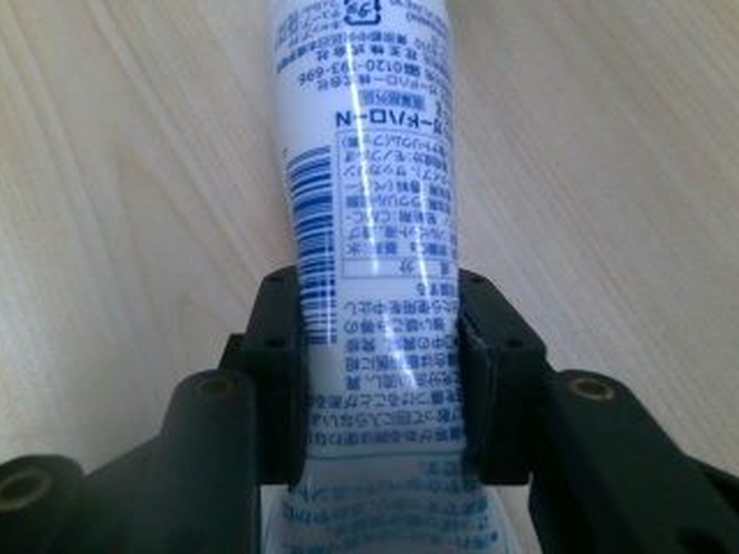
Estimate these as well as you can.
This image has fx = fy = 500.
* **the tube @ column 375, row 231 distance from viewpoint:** 8.3 cm
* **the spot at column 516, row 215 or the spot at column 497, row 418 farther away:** the spot at column 516, row 215
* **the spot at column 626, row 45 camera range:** 13.2 cm
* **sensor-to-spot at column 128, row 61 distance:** 12.8 cm
